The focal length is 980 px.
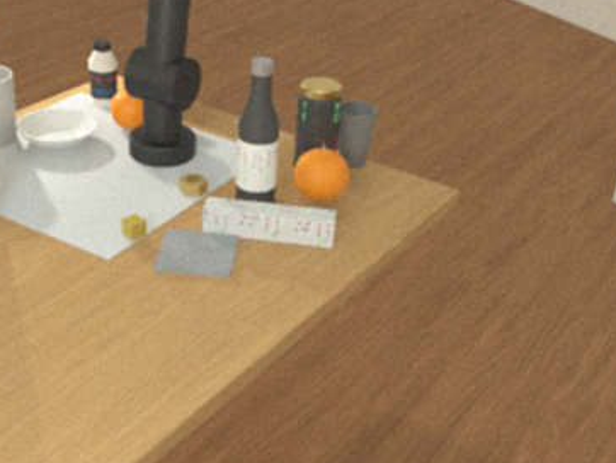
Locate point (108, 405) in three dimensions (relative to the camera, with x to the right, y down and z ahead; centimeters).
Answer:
(-22.0, 19.2, 106.2)

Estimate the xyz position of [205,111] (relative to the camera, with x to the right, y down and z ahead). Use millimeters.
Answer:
(-187, -218, 1769)

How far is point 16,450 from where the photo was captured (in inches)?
39.06

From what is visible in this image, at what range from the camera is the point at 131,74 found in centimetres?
151.2

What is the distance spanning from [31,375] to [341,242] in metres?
0.497

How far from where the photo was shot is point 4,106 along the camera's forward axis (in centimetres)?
155.3

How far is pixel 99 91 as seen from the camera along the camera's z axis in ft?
5.685

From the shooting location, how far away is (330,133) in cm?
154.2

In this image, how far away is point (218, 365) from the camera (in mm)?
1140

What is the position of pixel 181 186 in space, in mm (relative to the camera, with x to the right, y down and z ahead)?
(-195, -69, 1489)

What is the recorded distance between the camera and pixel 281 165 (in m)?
1.601

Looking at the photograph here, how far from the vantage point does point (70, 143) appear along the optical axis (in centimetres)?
157.0

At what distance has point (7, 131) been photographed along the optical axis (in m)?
1.578
